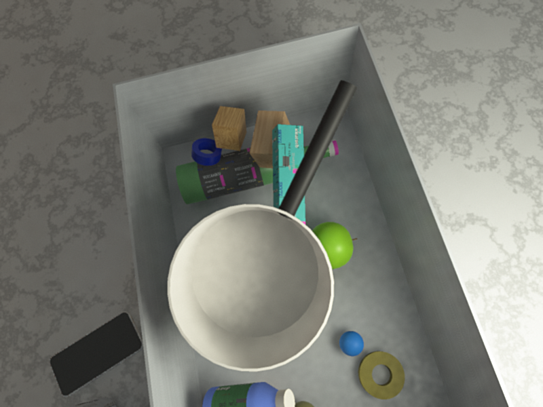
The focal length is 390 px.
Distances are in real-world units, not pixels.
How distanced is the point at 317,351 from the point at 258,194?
1.000 feet

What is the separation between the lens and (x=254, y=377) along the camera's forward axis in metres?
0.665

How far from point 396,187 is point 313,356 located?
315mm

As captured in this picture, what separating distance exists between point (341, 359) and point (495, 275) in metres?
0.307

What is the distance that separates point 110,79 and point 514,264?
0.904 metres

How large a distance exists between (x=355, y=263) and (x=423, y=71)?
44.1cm

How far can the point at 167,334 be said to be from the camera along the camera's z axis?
57.0 cm

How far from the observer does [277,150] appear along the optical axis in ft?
1.996

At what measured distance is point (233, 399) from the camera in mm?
531

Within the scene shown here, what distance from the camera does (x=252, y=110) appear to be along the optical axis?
76.8 cm

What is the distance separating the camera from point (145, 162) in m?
0.675

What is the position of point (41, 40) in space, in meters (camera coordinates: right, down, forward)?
(-0.553, -0.391, 0.945)

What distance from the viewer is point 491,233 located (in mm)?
715

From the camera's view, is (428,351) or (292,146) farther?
(428,351)

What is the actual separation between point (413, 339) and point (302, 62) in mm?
505

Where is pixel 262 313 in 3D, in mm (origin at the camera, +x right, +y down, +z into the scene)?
(-14, 163, 582)

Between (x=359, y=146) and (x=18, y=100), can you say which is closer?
(x=359, y=146)

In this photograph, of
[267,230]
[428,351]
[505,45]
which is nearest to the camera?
[267,230]

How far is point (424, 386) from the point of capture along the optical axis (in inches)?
25.22

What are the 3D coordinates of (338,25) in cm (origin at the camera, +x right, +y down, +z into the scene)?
(15.1, -40.3, 89.1)

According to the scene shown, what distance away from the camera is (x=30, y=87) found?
35.51 inches

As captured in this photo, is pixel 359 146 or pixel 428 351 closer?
pixel 428 351

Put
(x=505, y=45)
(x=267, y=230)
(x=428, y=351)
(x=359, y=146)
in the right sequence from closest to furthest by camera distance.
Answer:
1. (x=267, y=230)
2. (x=428, y=351)
3. (x=359, y=146)
4. (x=505, y=45)
